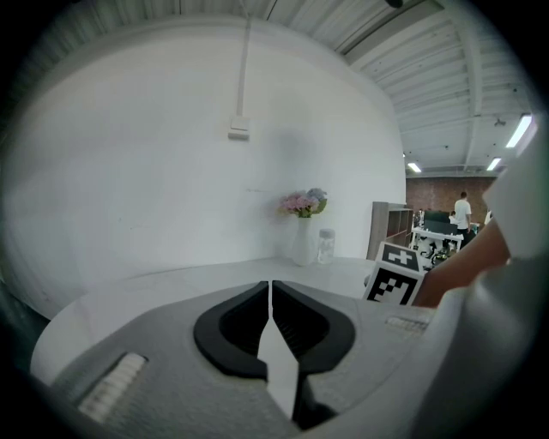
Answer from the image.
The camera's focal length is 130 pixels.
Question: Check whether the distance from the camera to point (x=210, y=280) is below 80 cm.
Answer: Yes

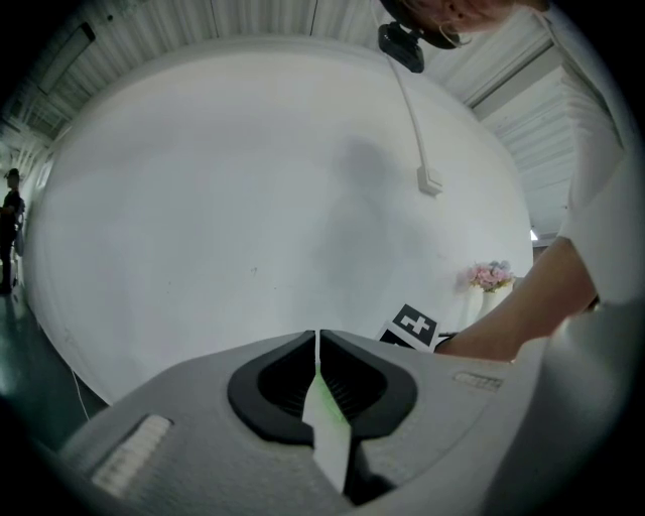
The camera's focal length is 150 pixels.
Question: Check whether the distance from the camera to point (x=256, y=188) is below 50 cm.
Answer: Yes

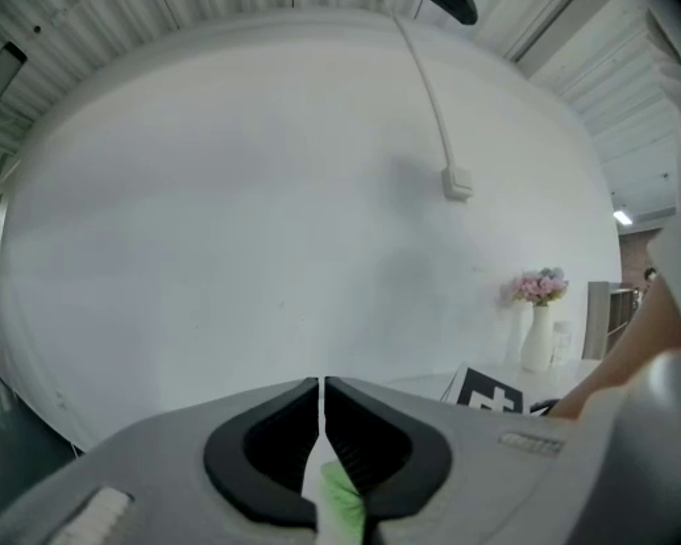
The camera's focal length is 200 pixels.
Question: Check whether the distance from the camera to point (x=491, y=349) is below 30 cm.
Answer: No

